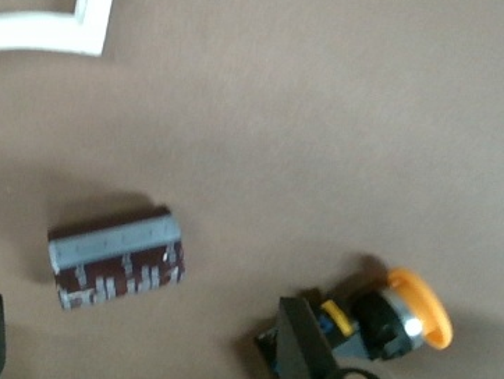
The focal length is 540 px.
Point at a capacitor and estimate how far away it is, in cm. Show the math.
Position in the image: (119, 257)
Endpoints: (53, 271), (181, 243)
Span in the image = √((181 - 53)² + (271 - 243)²) = 131 px
Actual span ≈ 4.5 cm
Depth = focal length × actual span / span in the image = 540 × 4.5 / 131 = 18.5 cm
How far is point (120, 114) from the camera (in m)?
0.20
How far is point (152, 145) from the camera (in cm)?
20.6
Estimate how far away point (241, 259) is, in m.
0.23
